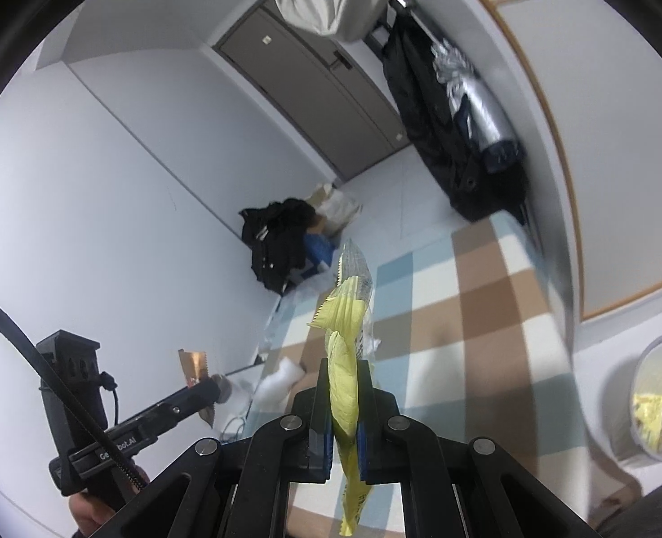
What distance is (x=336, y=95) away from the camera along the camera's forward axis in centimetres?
208.2

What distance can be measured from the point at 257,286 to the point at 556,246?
135.3cm

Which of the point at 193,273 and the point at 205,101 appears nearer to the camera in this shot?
the point at 193,273

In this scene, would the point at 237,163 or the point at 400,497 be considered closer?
the point at 400,497

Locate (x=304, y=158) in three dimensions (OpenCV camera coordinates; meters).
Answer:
(-0.256, -1.032, 2.429)

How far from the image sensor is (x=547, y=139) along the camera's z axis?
21.6cm

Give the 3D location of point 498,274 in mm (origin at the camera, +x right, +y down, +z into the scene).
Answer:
(182, 2, 264)

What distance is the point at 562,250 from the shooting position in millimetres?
331

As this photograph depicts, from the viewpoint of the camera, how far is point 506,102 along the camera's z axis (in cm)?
27.4

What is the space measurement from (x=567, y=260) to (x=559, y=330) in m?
0.232

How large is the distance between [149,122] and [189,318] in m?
1.201

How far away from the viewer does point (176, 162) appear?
1314 millimetres

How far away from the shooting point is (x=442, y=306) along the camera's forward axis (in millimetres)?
294

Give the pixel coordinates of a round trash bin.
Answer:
(657, 402)

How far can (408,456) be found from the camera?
0.191ft

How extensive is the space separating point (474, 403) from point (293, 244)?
1211mm

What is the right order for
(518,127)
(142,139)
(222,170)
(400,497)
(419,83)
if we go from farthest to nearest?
(222,170) > (142,139) > (419,83) > (518,127) > (400,497)

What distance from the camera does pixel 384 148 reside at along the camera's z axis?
92.59 inches
